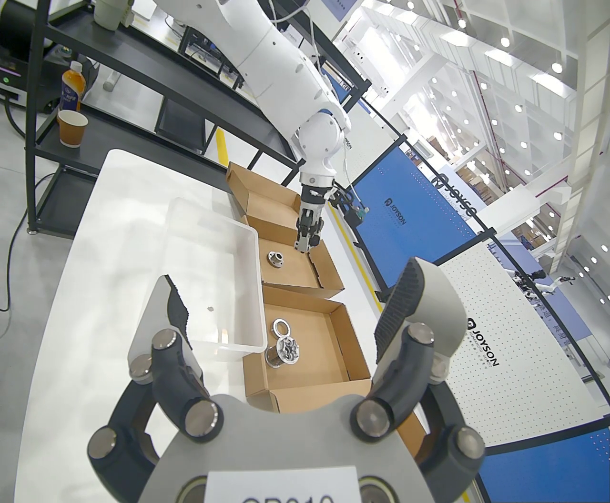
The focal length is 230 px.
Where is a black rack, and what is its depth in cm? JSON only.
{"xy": [187, 84], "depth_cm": 79.4}
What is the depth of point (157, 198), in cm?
54.6
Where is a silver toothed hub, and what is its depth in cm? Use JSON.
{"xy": [284, 351], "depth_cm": 45.5}
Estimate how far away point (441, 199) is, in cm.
280.1
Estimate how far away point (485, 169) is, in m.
5.113
